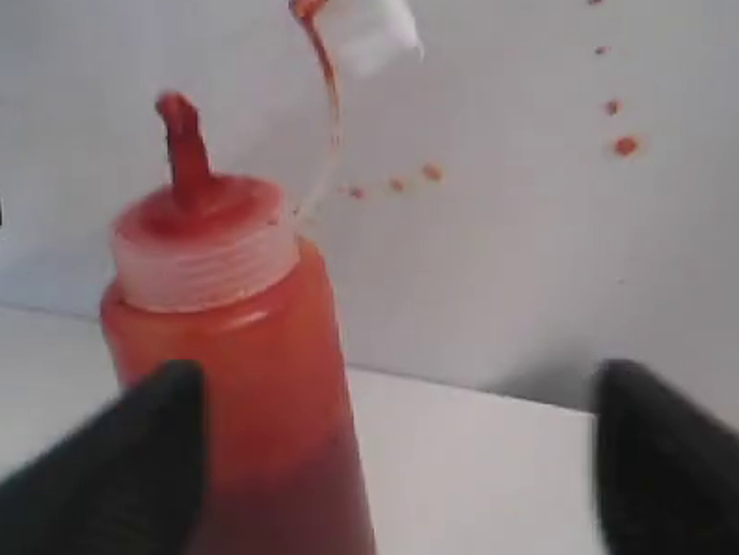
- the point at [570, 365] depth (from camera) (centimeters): 47.2
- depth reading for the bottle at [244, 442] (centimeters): 27.7
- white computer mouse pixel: no white computer mouse in this image
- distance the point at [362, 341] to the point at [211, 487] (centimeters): 25.1
